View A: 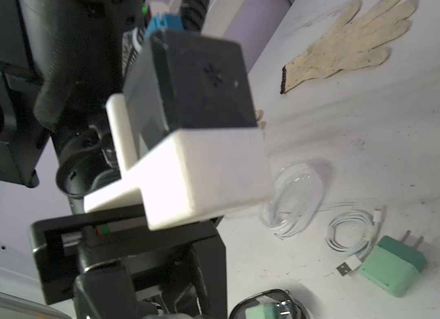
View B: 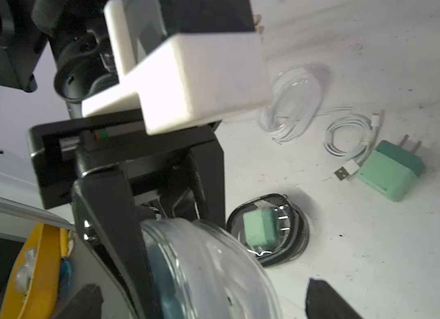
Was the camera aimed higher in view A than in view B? Yes
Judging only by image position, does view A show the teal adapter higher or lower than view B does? Lower
